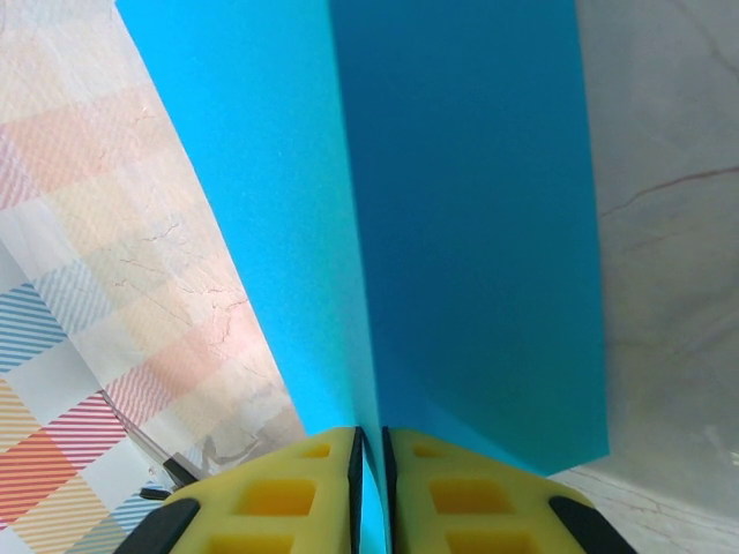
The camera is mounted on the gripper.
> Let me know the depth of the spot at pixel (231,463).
292 millimeters
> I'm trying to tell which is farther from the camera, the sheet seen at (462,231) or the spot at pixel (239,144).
the spot at pixel (239,144)
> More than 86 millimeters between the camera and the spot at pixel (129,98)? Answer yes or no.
yes
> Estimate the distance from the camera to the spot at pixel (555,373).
72 millimeters
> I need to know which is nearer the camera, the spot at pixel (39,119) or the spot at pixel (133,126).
the spot at pixel (133,126)
